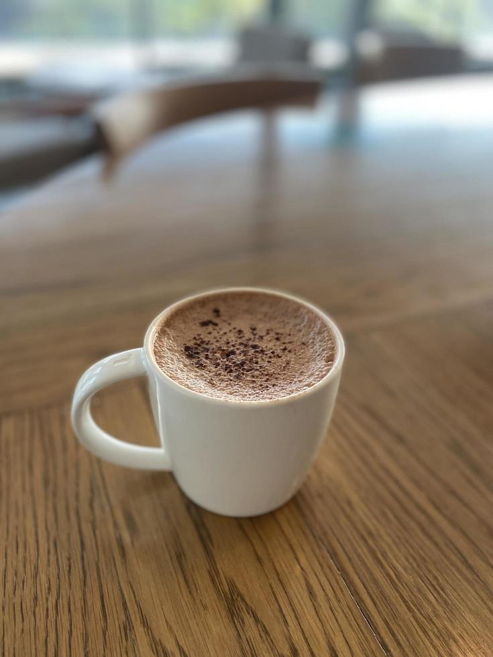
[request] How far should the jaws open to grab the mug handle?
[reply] ~0.039 m.
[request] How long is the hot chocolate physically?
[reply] ~0.080 m.
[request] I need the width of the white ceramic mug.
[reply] ~0.093 m.
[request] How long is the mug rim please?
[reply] ~0.085 m.
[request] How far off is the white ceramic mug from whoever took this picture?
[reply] ~0.315 m.
